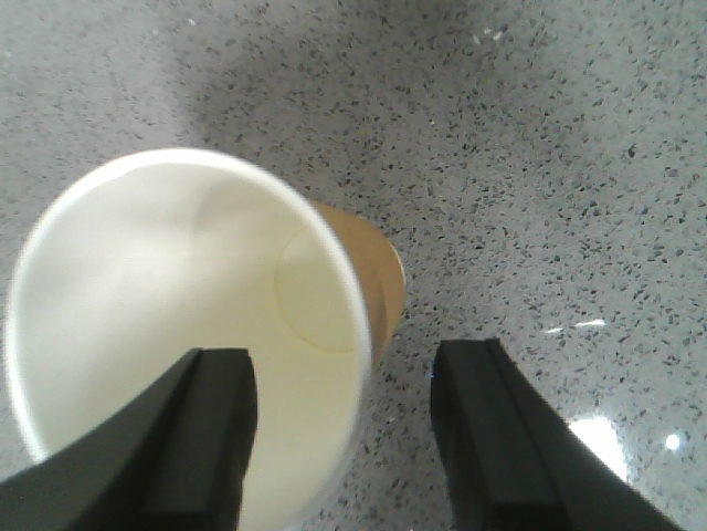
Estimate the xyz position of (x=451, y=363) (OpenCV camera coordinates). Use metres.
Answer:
(0.021, 0.023, 0.104)

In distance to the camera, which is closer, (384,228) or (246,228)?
(246,228)

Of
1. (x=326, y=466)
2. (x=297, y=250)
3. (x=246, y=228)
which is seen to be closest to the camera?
(x=326, y=466)

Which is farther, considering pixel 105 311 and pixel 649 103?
pixel 649 103

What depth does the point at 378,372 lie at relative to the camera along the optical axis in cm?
23.7

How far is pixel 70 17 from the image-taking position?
11.15 inches

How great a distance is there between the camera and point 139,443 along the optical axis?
7.6 centimetres

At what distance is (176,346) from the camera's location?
17.6cm

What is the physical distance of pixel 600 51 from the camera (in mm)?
211

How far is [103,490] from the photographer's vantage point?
0.065m

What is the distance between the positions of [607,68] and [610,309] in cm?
9.2

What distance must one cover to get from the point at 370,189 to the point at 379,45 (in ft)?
0.203

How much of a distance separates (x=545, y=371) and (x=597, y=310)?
31 mm

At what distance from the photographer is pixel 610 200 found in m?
0.210

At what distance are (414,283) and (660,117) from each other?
0.112 meters

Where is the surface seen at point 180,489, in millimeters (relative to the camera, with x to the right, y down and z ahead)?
(-20, 31, 70)

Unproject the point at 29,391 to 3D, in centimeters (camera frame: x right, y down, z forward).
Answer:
(-7.6, 3.6, 13.4)

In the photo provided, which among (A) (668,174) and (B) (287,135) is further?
(B) (287,135)

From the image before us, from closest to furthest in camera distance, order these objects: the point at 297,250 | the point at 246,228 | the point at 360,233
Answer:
the point at 246,228
the point at 360,233
the point at 297,250

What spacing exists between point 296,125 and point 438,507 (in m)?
0.175

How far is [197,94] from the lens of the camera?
0.861 ft

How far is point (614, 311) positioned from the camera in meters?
0.210

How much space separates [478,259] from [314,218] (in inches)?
5.00
